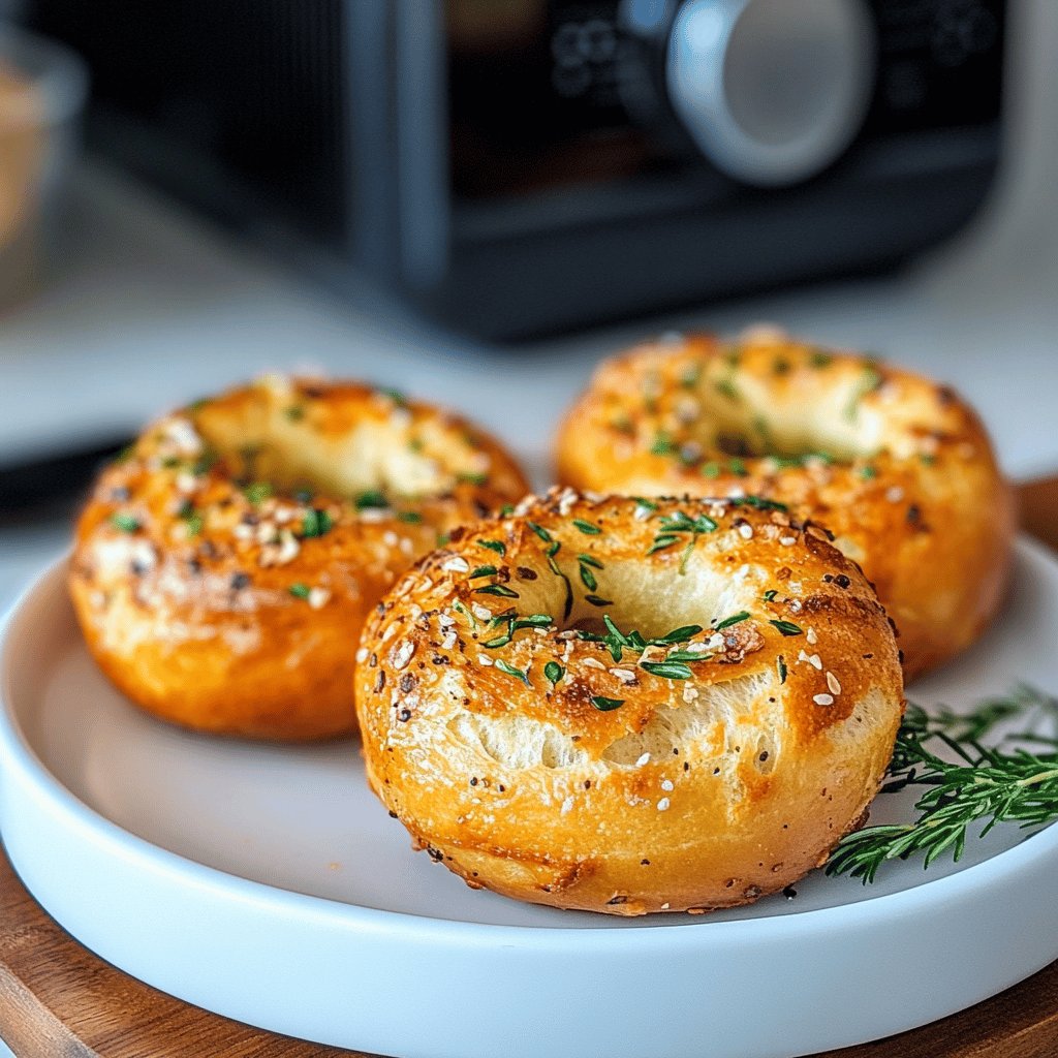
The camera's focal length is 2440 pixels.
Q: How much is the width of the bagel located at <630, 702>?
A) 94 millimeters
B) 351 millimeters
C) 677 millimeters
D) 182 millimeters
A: A) 94 millimeters
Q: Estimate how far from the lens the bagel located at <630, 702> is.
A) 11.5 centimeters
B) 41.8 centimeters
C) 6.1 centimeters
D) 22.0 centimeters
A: B) 41.8 centimeters
